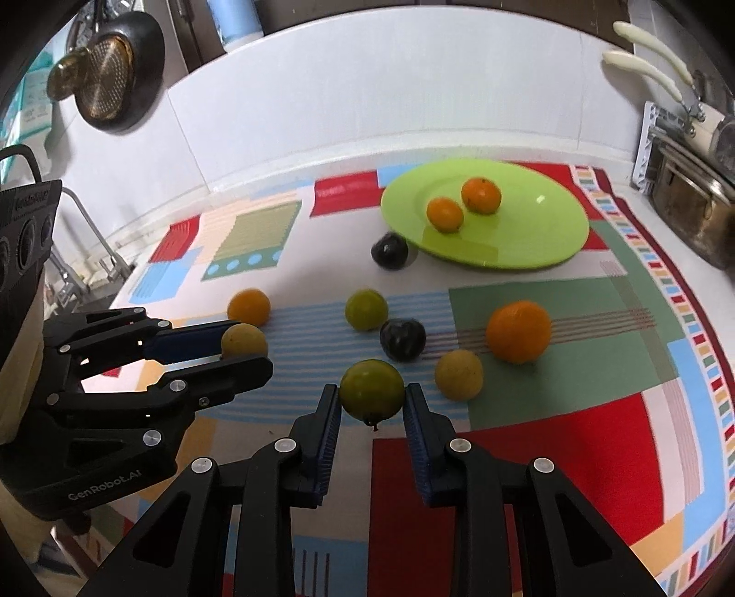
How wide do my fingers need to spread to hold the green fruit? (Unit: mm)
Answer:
26 mm, roughly.
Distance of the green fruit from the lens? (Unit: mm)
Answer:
Looks like 102 mm.
